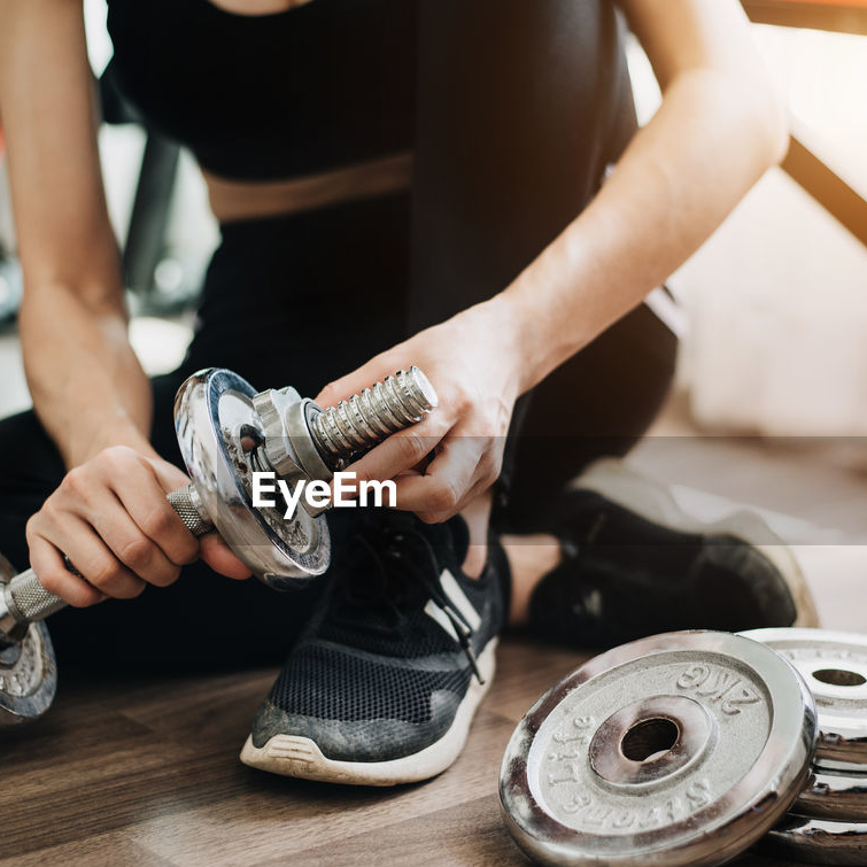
### How wide must the gripper open to fit around the black sneaker at (662, 570)? Roughly is fine.
84 millimetres

### closest to cam between the chrome weight plate at (658, 760) and the black sneaker at (662, 570)?
the chrome weight plate

